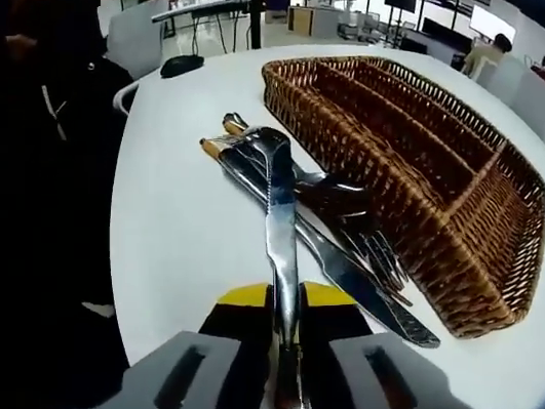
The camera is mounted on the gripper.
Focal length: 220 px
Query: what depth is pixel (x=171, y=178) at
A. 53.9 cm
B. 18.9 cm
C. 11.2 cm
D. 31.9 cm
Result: B
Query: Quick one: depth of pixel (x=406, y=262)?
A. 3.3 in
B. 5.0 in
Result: B
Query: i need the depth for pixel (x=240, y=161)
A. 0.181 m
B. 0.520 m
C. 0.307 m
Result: A
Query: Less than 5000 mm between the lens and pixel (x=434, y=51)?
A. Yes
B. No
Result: A
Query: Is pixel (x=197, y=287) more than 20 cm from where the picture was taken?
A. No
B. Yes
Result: A
